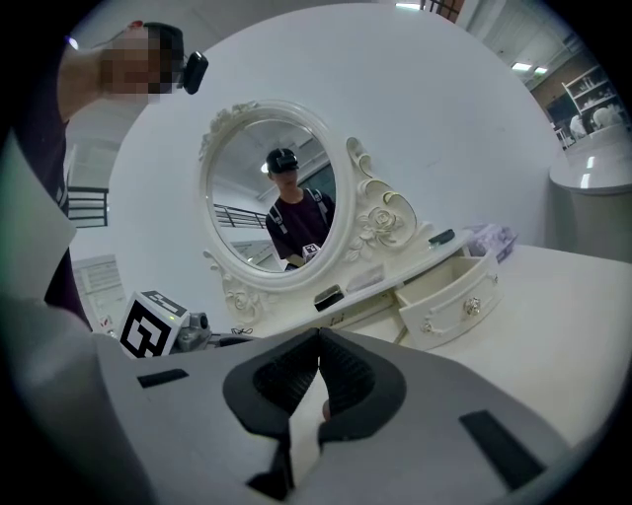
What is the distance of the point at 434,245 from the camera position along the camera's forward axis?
0.864 ft

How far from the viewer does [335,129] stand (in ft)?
1.122

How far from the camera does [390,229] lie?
0.347 m

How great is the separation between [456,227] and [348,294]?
384 millimetres

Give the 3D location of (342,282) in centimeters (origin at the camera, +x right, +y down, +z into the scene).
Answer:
(6.5, 7.6, 39.6)

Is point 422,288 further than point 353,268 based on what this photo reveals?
No

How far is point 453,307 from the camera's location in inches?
5.88

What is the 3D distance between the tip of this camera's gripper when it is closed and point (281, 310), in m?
0.384

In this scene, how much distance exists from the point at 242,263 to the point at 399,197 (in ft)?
1.676

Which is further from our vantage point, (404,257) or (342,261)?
(342,261)

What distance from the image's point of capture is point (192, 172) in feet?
1.481

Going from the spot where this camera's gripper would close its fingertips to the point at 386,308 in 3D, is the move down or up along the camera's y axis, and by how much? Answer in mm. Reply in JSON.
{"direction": "down", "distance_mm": 77}

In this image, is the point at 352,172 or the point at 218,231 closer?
the point at 352,172

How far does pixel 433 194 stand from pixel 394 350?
0.463 meters

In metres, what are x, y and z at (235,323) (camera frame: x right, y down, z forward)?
(-0.313, 0.261, 0.495)

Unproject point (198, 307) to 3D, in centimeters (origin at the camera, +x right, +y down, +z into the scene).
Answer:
(-53.5, 23.8, 54.5)

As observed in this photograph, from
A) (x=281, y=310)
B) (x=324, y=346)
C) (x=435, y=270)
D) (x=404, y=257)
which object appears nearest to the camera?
(x=324, y=346)

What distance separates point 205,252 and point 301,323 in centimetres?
44.4

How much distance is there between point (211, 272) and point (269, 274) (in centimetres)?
25.8

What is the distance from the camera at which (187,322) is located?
13.5 cm

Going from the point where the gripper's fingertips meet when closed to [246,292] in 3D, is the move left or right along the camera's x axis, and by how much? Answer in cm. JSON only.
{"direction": "left", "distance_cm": 23.6}

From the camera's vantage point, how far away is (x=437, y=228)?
35.5 centimetres

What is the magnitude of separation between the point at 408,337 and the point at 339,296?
0.151 m

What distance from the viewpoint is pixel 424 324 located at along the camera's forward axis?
0.165m

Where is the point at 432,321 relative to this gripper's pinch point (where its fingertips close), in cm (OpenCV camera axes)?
(15.7, 3.5, 5.3)

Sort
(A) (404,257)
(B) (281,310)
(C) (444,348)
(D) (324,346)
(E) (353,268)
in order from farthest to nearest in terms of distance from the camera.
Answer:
(B) (281,310), (E) (353,268), (A) (404,257), (C) (444,348), (D) (324,346)

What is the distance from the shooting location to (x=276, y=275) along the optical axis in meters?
0.439
